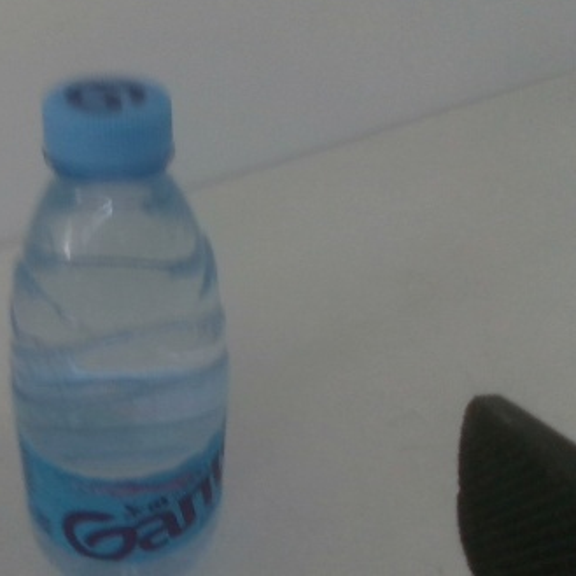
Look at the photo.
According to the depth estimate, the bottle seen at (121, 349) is 20.8 cm from the camera.
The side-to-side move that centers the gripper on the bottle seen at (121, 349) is 2.2 cm to the left.
